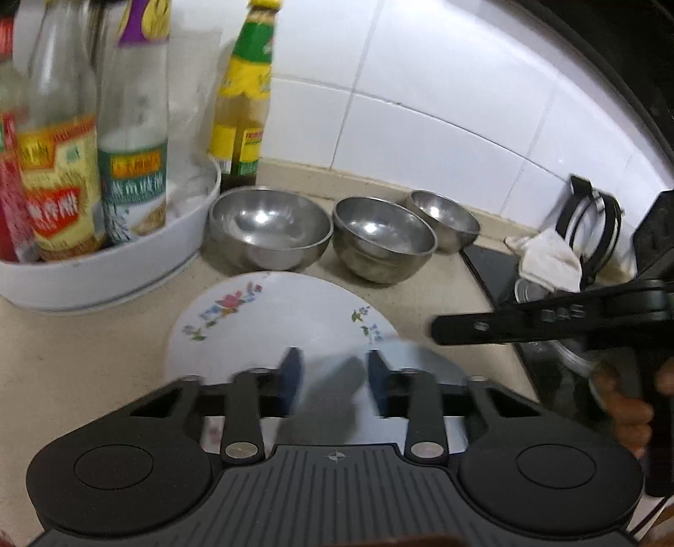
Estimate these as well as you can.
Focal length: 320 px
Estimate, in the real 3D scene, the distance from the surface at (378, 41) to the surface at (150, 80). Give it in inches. Roughly 12.5 in.
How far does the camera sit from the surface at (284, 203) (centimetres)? Somewhere near 32.1 cm.
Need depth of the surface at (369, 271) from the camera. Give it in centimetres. Maybe 29.7 cm.
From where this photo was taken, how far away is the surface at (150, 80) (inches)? 6.1 in or so.
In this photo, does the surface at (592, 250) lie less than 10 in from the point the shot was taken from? no
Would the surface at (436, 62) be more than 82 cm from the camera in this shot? no
